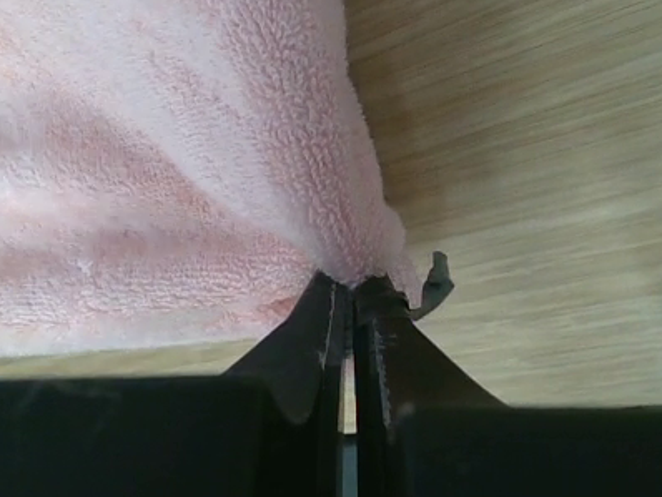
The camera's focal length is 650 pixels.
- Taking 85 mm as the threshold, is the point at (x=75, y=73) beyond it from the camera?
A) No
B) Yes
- B) Yes
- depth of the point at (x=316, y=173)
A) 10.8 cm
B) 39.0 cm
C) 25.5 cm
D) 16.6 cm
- D) 16.6 cm
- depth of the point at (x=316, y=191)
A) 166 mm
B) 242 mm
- A) 166 mm
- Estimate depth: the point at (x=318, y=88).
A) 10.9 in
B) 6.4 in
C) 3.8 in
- B) 6.4 in
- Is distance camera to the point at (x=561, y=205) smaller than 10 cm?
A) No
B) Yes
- A) No
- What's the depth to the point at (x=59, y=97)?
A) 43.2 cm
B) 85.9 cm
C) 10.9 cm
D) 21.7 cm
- D) 21.7 cm
